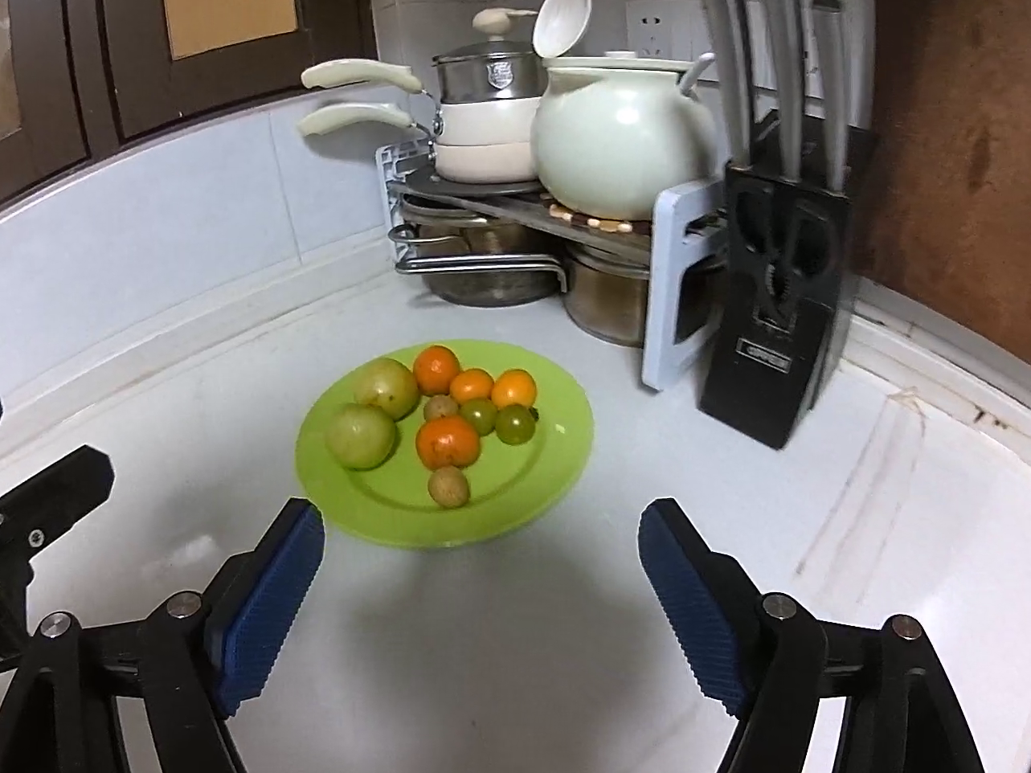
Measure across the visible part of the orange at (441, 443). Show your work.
True size ≈ 4.3 cm
Edges: (415, 446), (478, 439)
Size in the image = √((478 - 415)² + (446 - 439)²) = 63 px
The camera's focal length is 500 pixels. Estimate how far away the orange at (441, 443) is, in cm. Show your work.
Distance from the camera = focal length · true size / size in the image = 500 · 4.3 / 63 = 34.1 cm
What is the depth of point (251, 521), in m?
0.32
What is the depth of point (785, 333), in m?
0.29
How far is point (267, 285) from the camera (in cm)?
55.3
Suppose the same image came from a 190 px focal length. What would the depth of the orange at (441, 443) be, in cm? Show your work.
Distance from the camera = focal length · true size / size in the image = 190 · 4.3 / 63 = 13.0 cm
